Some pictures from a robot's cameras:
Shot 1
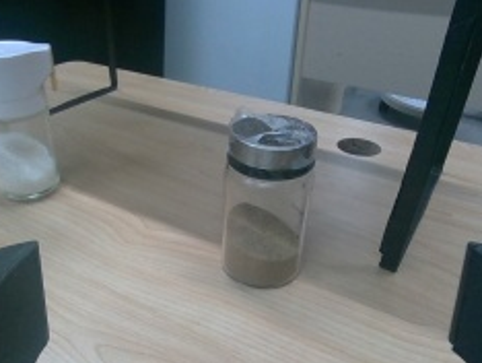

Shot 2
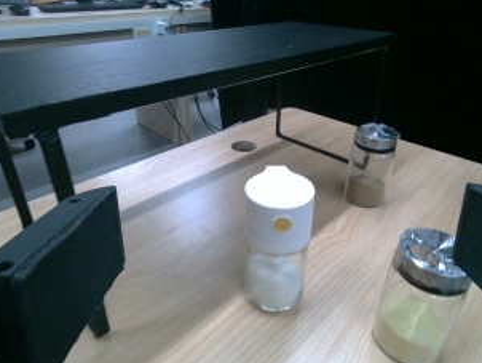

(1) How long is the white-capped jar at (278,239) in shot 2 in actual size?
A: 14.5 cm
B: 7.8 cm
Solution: A: 14.5 cm
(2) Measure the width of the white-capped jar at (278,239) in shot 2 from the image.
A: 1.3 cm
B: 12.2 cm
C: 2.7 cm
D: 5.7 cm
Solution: D: 5.7 cm
